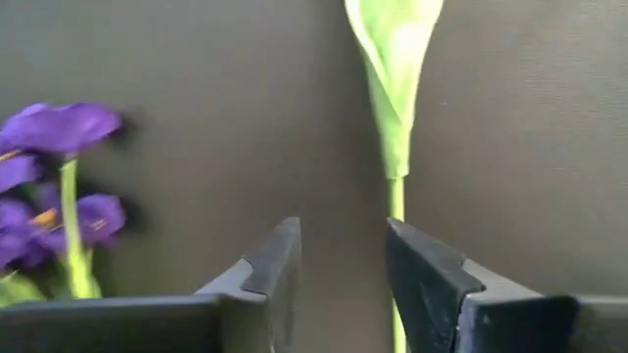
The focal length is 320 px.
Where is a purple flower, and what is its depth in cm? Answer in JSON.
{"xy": [53, 128], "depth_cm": 11.4}
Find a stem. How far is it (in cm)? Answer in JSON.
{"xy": [395, 182], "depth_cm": 12.9}
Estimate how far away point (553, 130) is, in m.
0.12
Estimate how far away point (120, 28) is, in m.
0.13
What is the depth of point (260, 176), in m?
0.13
